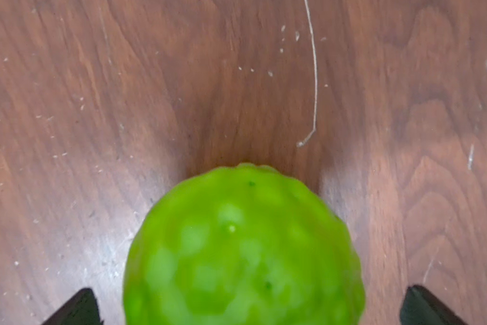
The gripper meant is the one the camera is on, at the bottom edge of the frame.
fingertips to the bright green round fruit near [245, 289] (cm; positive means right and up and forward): (-0.3, 1.8, -0.8)
